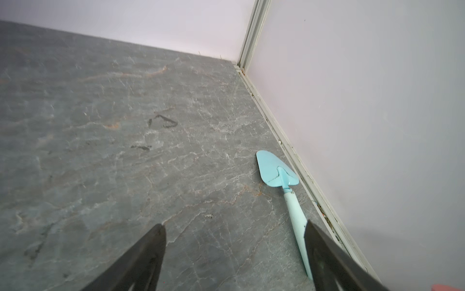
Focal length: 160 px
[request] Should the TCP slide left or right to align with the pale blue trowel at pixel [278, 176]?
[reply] right
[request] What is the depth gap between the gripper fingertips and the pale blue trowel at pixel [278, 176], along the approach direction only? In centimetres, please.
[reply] 15.0
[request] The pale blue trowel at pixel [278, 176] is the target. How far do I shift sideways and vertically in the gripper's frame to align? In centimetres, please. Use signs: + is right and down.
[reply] 7.4, 8.2
